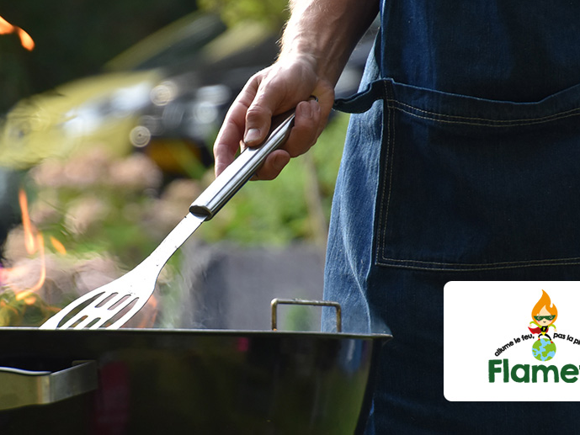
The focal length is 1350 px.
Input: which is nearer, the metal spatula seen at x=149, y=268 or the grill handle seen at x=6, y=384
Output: The grill handle
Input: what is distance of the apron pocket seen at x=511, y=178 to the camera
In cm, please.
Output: About 145.5 centimetres
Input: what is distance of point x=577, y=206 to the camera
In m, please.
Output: About 1.450 metres
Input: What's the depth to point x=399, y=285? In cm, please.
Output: About 148.8 centimetres
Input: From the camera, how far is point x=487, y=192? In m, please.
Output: About 1.459 metres
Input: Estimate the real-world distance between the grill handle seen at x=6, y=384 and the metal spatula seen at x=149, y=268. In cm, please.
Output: About 22.9 centimetres
